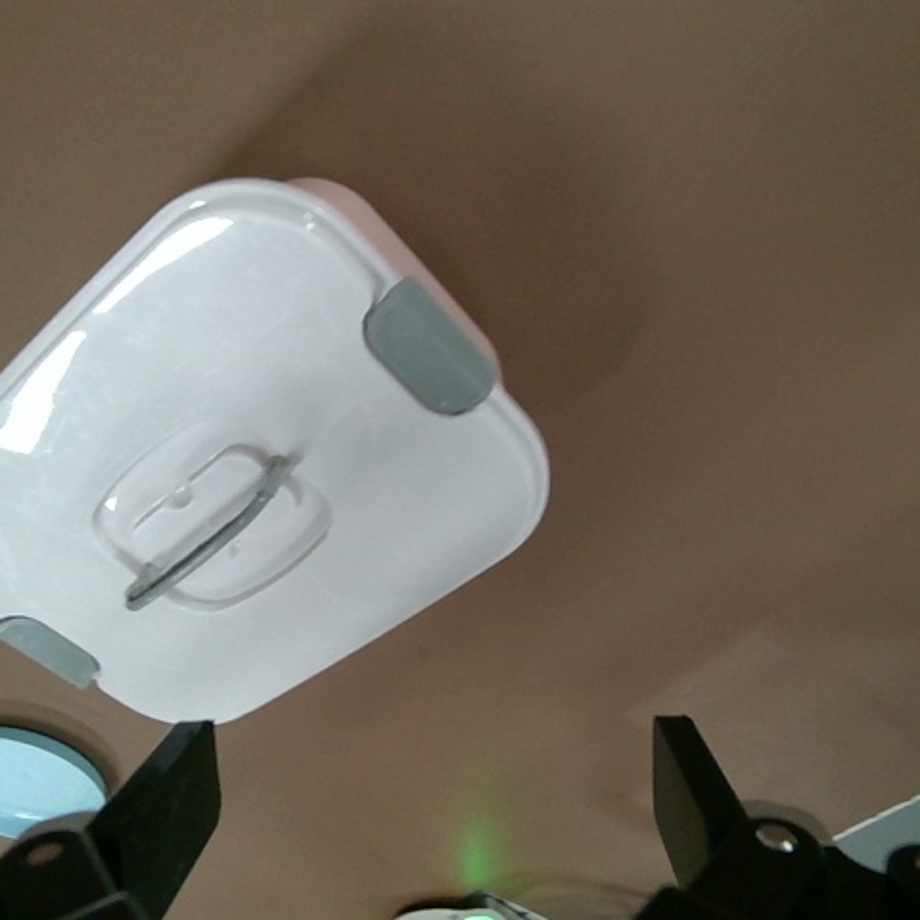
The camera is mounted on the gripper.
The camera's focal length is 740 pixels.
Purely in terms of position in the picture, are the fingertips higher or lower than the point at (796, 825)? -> higher
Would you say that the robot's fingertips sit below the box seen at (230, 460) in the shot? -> yes
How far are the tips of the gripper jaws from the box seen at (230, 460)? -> 0.246 m
